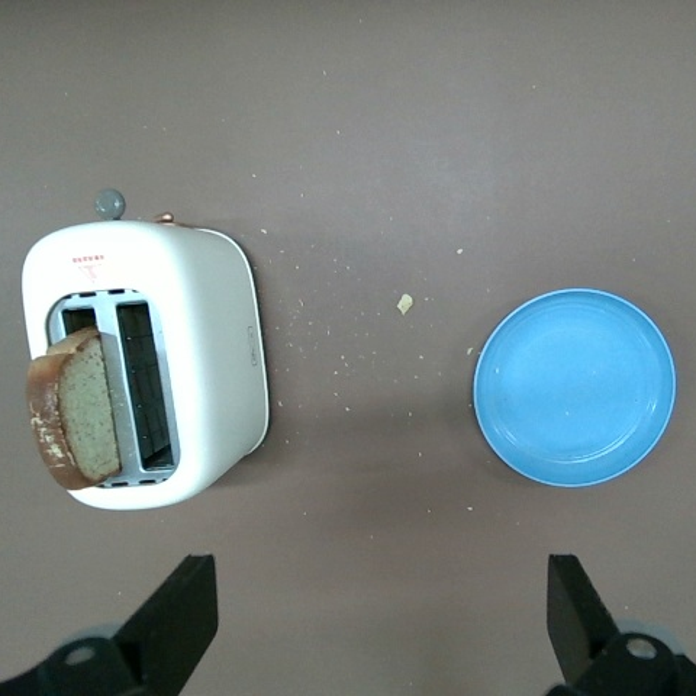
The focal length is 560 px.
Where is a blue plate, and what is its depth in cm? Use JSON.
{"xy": [574, 387], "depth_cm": 56.8}
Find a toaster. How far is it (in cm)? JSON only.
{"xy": [164, 289], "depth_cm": 40.9}
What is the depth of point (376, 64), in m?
0.54
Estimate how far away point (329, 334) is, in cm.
57.2
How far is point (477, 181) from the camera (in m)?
0.55
